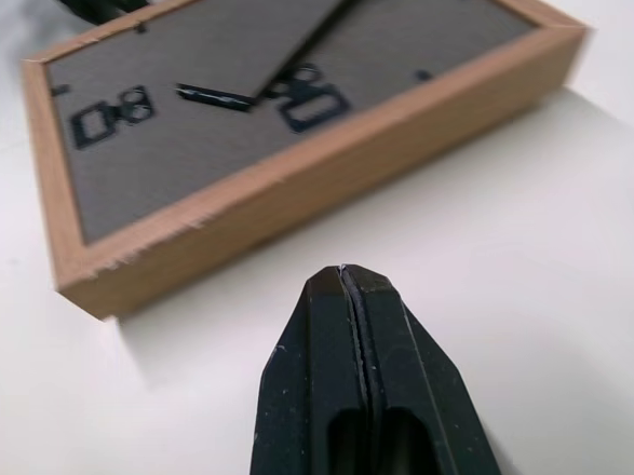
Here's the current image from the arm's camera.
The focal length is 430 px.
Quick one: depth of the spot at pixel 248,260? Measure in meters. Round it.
0.13 m
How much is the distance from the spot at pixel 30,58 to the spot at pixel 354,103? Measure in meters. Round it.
0.13 m
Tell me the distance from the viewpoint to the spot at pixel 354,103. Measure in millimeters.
123 mm
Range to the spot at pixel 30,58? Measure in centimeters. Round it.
16 cm
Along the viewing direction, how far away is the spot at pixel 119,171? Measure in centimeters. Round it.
12 cm
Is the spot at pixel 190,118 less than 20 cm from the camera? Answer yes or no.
yes
